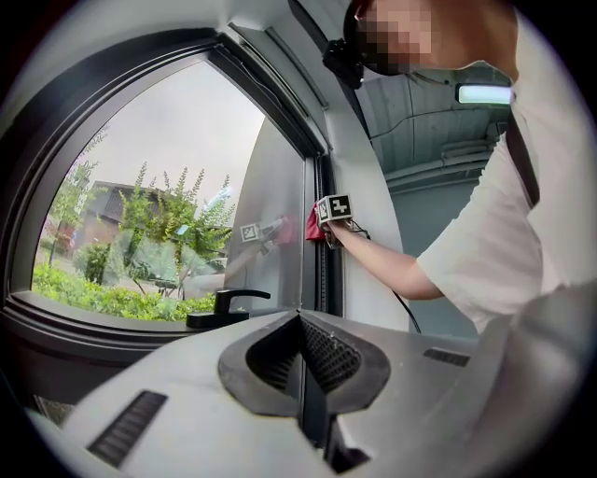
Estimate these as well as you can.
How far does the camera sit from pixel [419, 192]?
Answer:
Maybe 1.89 meters.
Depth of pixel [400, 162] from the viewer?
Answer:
Around 1.62 meters.
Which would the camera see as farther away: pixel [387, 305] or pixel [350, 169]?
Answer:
Looks like pixel [350, 169].
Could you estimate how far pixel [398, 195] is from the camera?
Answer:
I'd say 2.11 meters.
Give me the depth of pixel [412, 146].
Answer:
Pixel [412, 146] sits about 1.31 meters away.
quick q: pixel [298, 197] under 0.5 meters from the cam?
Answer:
No.
